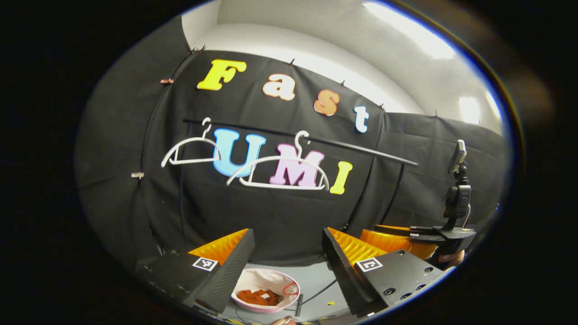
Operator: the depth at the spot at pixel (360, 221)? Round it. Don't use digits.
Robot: one hundred twelve centimetres
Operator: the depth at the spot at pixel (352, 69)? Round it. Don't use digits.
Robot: one hundred twenty-five centimetres
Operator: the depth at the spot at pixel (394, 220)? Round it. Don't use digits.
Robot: seventy-four centimetres
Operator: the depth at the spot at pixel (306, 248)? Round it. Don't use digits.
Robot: one hundred five centimetres
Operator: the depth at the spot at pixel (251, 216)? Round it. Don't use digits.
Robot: eighty-nine centimetres
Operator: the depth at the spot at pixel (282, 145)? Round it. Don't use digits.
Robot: ninety centimetres
